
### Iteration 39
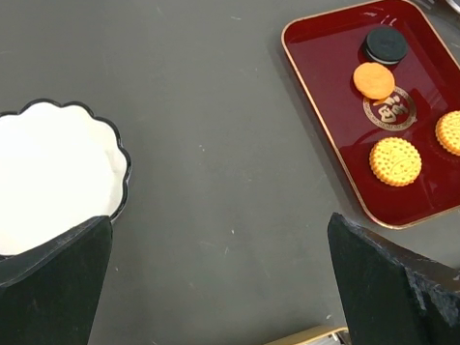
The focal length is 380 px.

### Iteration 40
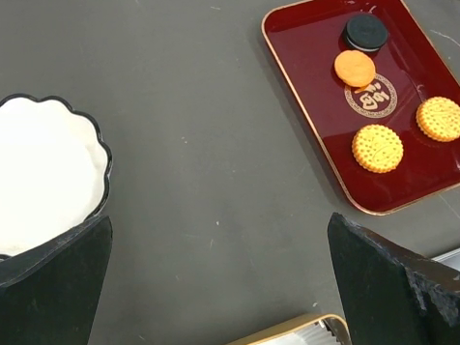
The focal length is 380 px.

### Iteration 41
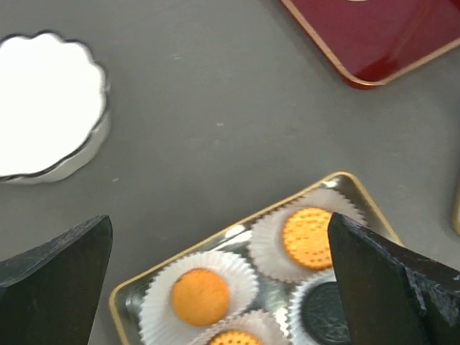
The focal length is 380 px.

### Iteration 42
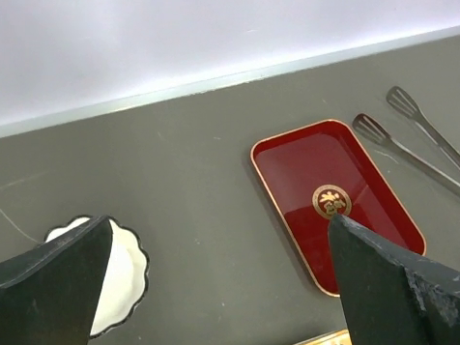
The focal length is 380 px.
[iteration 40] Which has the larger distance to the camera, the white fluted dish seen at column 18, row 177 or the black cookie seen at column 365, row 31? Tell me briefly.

The black cookie is farther.

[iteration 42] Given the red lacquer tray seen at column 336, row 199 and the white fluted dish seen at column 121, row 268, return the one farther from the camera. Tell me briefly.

The red lacquer tray is farther.

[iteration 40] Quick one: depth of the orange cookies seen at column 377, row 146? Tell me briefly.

Somewhere near 360 millimeters.

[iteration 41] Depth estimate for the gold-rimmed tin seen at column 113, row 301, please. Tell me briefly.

248 millimeters or so.

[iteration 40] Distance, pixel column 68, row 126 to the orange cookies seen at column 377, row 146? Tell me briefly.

About 282 millimeters, straight-line.

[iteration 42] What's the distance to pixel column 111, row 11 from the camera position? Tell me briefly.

Approximately 471 millimeters.

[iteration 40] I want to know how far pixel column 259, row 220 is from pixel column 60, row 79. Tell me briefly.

Close to 241 millimeters.

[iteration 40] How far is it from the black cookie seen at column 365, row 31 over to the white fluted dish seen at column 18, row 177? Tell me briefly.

That's roughly 373 millimeters.

